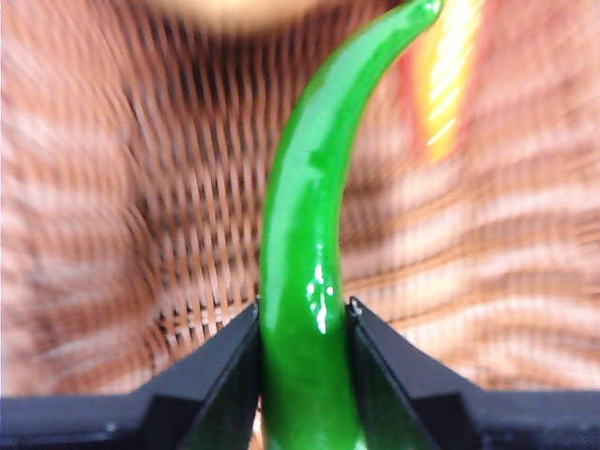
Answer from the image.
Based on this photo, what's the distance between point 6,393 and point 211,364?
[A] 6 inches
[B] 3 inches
[B] 3 inches
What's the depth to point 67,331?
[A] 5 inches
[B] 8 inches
[A] 5 inches
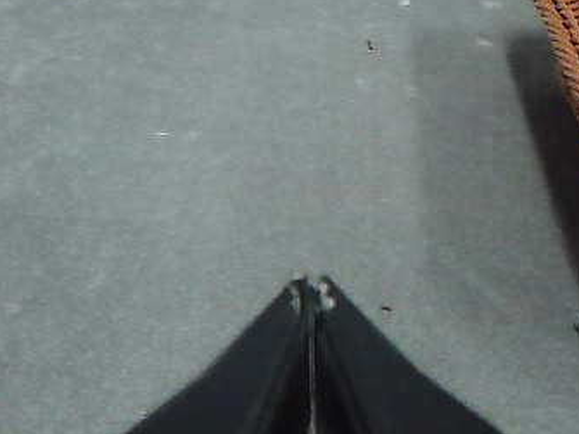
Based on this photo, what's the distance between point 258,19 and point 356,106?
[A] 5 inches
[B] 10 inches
[A] 5 inches
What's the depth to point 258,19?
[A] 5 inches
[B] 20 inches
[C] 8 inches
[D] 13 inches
[B] 20 inches
